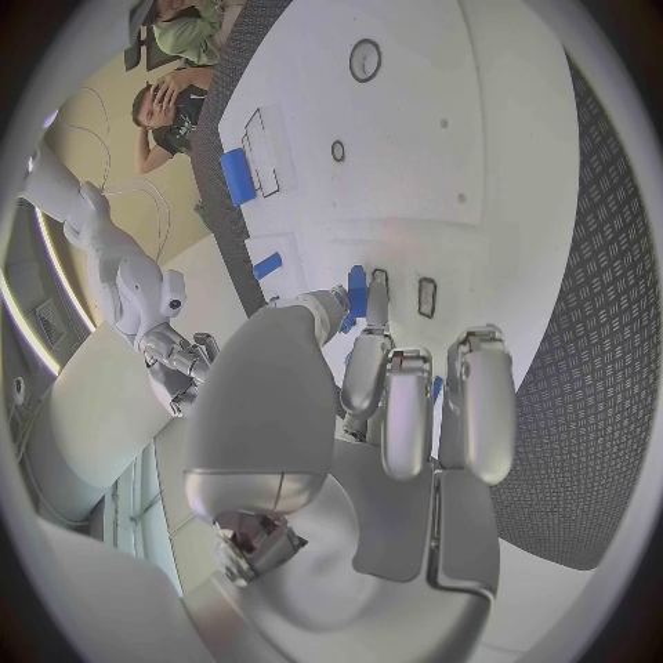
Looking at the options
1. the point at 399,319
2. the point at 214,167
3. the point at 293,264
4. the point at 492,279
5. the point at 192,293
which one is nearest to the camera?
the point at 492,279

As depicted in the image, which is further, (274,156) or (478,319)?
(274,156)

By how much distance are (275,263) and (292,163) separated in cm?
9.6

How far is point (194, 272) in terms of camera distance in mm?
1143

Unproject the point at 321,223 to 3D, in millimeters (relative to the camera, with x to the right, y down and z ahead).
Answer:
(-13, -78, 154)

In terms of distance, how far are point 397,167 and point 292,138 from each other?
10.3 centimetres

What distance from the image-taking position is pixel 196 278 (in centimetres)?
115.9

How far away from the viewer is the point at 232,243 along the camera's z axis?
40.2 centimetres

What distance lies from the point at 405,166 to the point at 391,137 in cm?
1.5

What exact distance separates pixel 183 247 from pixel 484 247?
9.900ft

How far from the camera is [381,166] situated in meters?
0.090

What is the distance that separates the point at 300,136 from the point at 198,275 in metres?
1.461

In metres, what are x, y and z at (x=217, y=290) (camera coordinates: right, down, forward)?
(-0.905, -0.266, 1.266)

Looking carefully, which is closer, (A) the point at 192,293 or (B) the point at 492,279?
(B) the point at 492,279

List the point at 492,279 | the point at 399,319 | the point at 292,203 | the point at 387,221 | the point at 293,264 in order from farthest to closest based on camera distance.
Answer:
the point at 293,264 → the point at 292,203 → the point at 399,319 → the point at 387,221 → the point at 492,279

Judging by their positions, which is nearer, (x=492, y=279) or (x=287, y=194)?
(x=492, y=279)

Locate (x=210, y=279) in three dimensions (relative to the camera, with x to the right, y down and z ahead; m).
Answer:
(-0.949, -0.331, 1.227)

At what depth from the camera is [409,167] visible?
8.0cm

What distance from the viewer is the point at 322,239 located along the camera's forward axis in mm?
163

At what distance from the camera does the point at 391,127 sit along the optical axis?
0.241ft

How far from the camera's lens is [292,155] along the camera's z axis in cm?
13.7

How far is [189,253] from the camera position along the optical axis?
3.624ft

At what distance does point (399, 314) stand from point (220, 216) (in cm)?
47.1
